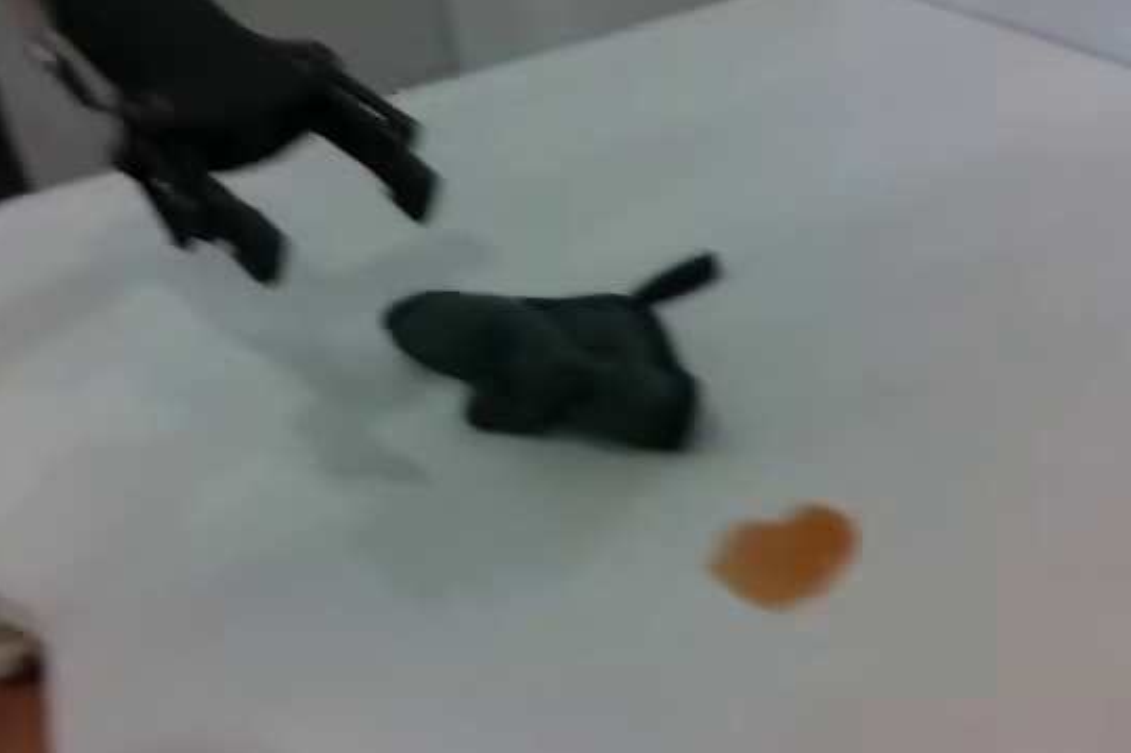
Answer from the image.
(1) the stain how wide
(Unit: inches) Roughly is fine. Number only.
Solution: 2
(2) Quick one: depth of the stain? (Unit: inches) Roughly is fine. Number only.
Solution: 15
